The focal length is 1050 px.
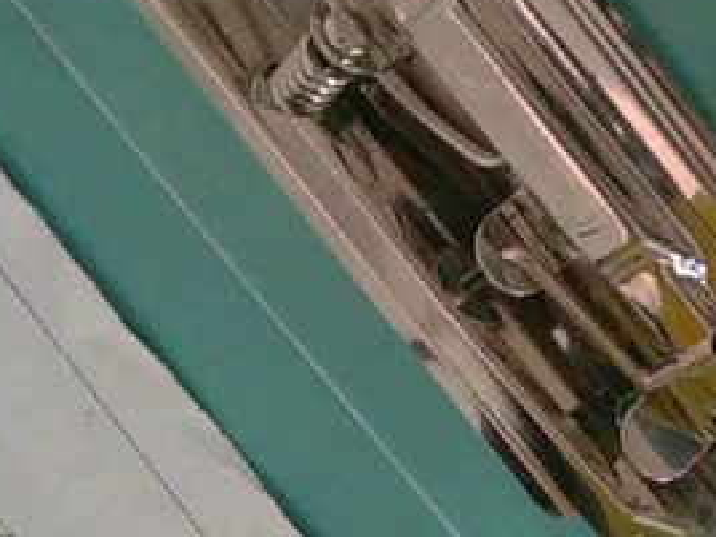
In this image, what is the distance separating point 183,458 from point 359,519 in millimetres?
26

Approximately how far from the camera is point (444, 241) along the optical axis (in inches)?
3.98

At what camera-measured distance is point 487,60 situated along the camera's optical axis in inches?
3.56

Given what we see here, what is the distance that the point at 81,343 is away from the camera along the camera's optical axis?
139 mm

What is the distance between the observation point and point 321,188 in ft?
0.333

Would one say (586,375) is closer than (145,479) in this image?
Yes

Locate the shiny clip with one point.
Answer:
[511, 201]

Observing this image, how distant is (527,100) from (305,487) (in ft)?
0.199

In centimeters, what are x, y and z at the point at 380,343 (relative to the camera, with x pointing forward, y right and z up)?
(11.3, 0.3, -0.8)

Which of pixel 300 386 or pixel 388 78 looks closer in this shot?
pixel 388 78

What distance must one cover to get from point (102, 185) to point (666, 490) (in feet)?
0.234

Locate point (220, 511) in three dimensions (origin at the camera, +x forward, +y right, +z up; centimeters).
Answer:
(13.9, -1.7, -3.1)

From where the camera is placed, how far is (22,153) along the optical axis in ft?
0.428

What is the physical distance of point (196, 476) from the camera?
0.138 metres

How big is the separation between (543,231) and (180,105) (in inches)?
1.66

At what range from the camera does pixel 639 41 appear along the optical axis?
85 millimetres

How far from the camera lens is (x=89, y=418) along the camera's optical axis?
0.145 meters

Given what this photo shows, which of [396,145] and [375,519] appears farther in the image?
[375,519]
